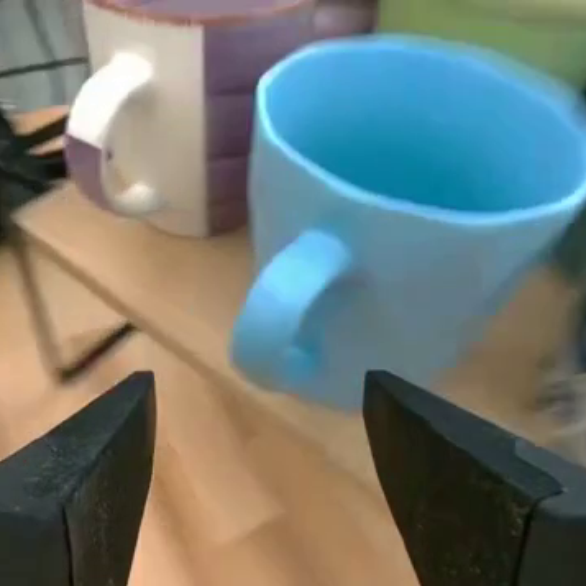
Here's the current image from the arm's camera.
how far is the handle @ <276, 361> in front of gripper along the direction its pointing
1.1 centimetres
